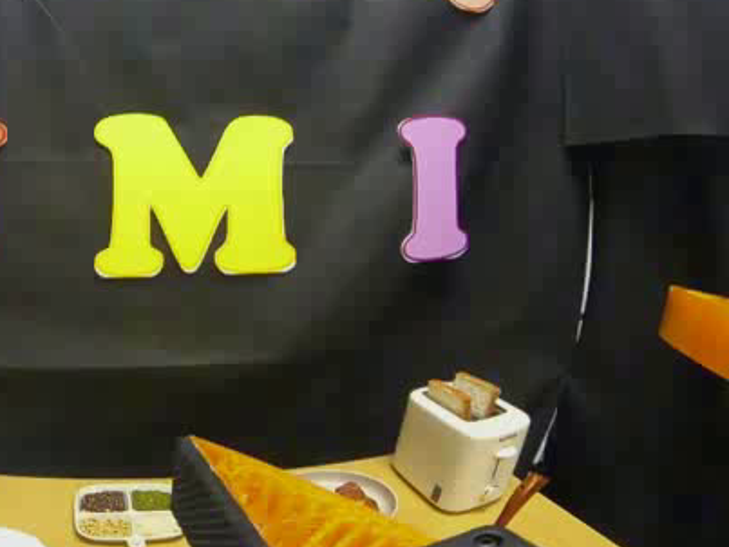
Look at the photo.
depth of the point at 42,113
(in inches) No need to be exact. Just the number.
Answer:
30
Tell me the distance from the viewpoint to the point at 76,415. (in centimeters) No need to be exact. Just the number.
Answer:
83
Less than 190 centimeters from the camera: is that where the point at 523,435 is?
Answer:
yes
